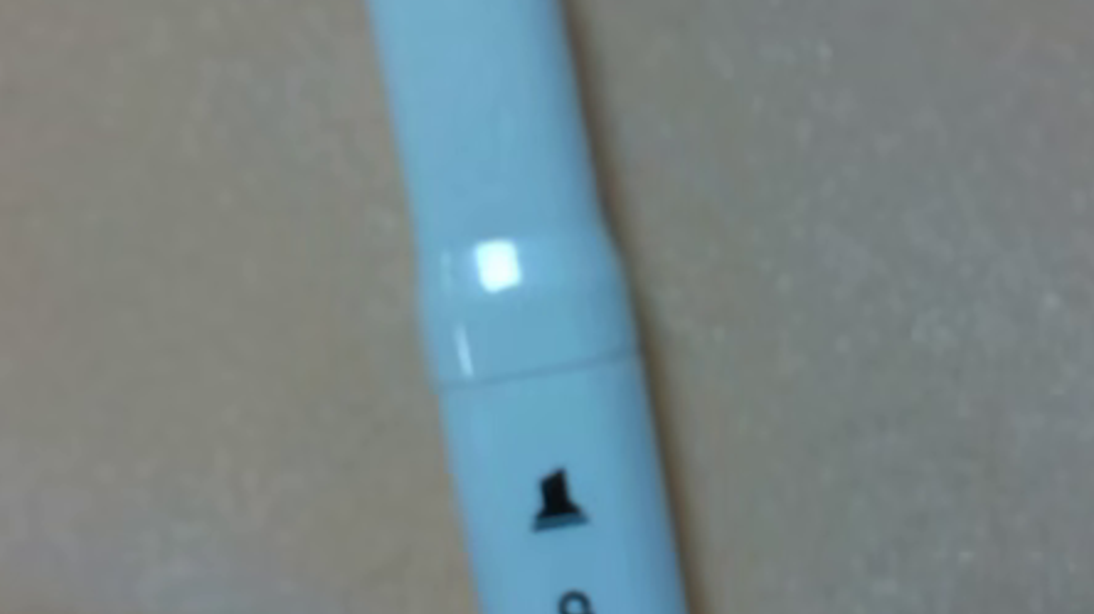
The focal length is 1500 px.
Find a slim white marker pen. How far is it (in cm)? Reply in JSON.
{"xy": [528, 324], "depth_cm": 10.5}
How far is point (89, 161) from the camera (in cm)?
11.3
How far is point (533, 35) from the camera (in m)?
0.10
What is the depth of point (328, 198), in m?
0.11
